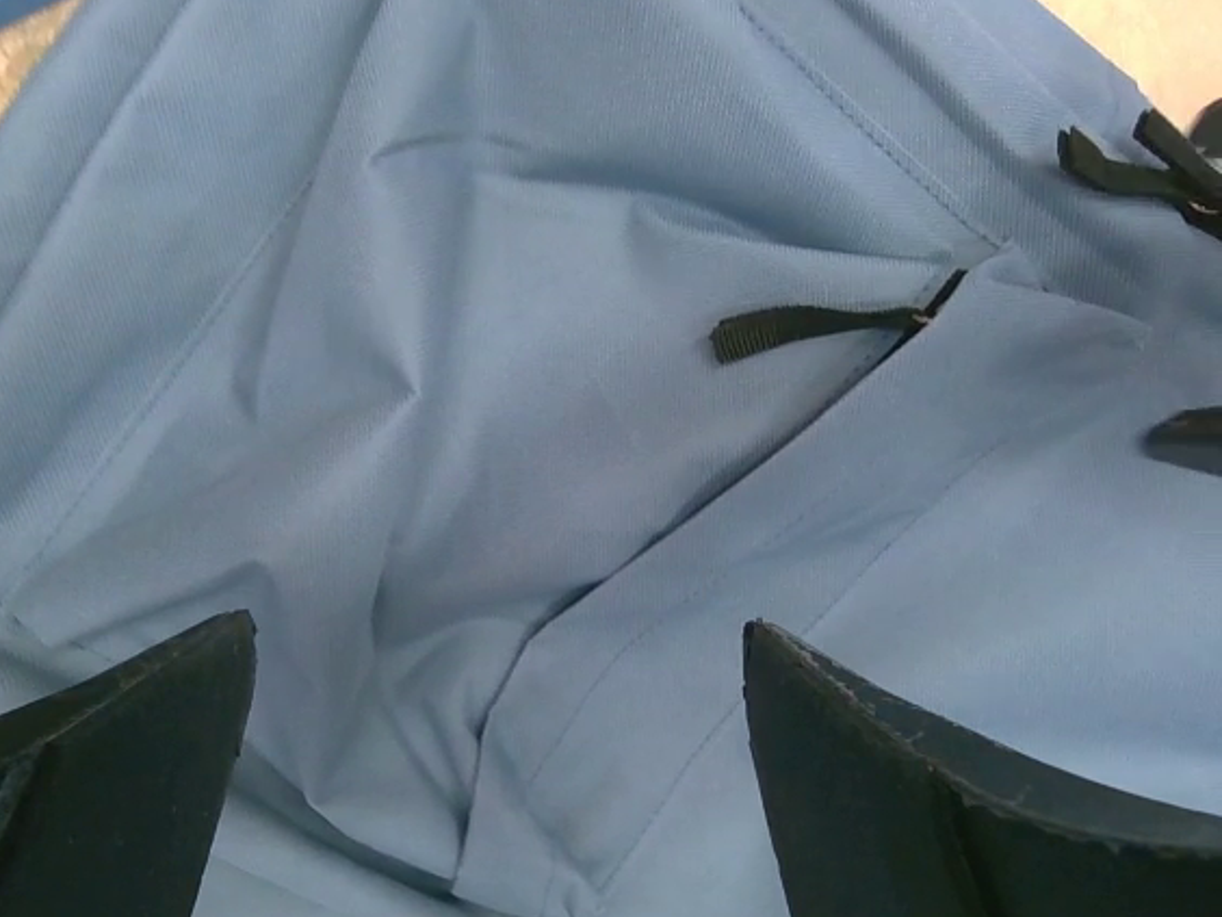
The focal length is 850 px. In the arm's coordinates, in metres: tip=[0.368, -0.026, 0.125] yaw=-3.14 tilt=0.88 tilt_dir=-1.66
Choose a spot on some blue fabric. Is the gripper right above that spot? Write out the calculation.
Blue fabric: pixel (308, 311)
Going straight down, the gripper lands at: (474, 604)
Error right in the image ≈ -0.039 m
Error up in the image ≈ 0.068 m
Image right, in the arm's axes = (cos(yaw), sin(yaw)) = (cos(-3.14), sin(-3.14)) = (-1.000, -0.002)
Image up, in the arm's axes = (-sin(yaw), cos(yaw)) = (0.002, -1.000)
Move = error right × image right + error up × image up = -0.039 × (-1.000, -0.002) + 0.068 × (0.002, -1.000) = (0.039, -0.068) m
Target = tip + move = (0.368, -0.026) + (0.039, -0.068) = (0.407, -0.094) m
Distance to move = √(0.039² + (-0.068)²) = 0.078 m
Lined up (within 0.02 m)? 0.078 ≥ 0.02, so no
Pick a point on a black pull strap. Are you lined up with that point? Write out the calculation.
Black pull strap: pixel (757, 332)
Going straight down, the gripper lands at: (474, 604)
Error right in the image ≈ 0.065 m
Error up in the image ≈ 0.067 m
Image right, in the arm's axes = (cos(yaw), sin(yaw)) = (cos(-3.14), sin(-3.14)) = (-1.000, -0.002)
Image up, in the arm's axes = (-sin(yaw), cos(yaw)) = (0.002, -1.000)
Move = error right × image right + error up × image up = 0.065 × (-1.000, -0.002) + 0.067 × (0.002, -1.000) = (-0.065, -0.067) m
Target = tip + move = (0.368, -0.026) + (-0.065, -0.067) = (0.303, -0.093) m
Distance to move = √((-0.065)² + (-0.067)²) = 0.093 m
Lined up (within 0.02 m)? 0.093 ≥ 0.02, so no
